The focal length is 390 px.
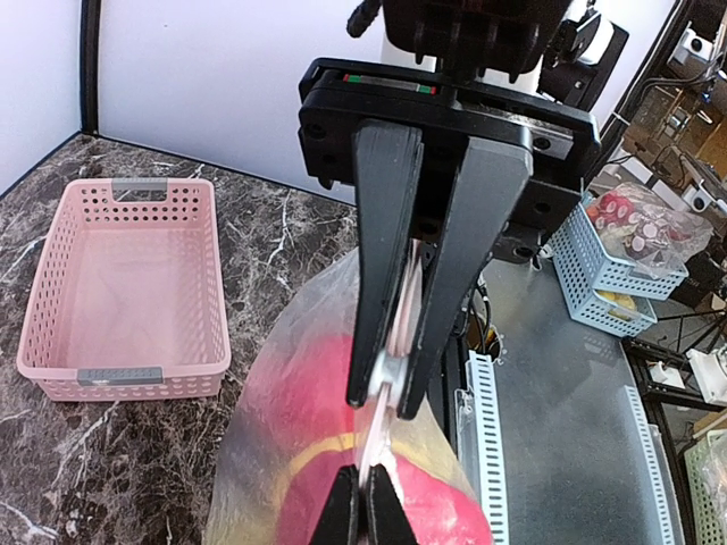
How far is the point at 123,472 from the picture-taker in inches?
11.65

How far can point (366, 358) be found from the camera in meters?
0.10

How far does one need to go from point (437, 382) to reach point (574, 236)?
46.1 centimetres

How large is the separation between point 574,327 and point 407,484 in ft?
2.33

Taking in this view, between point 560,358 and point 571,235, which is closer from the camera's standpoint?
point 560,358

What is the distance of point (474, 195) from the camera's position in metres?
0.10

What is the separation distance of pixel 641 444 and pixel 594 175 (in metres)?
0.52

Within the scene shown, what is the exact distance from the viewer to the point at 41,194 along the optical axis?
486 mm

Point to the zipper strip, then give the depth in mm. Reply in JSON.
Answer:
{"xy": [381, 449], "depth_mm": 93}

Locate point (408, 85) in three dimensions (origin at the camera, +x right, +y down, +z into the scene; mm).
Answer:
(17, -60, 113)

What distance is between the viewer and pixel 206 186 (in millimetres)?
496

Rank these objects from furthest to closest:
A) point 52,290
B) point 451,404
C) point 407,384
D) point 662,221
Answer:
point 662,221
point 451,404
point 52,290
point 407,384

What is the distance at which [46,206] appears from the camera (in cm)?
47.5

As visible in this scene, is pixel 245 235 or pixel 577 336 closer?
pixel 245 235

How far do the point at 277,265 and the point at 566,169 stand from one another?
47.3 centimetres

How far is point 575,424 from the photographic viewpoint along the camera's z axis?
0.51 metres

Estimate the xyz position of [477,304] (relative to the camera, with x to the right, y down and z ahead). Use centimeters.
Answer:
(20.2, 5.1, 61.5)

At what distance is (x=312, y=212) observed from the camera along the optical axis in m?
0.66
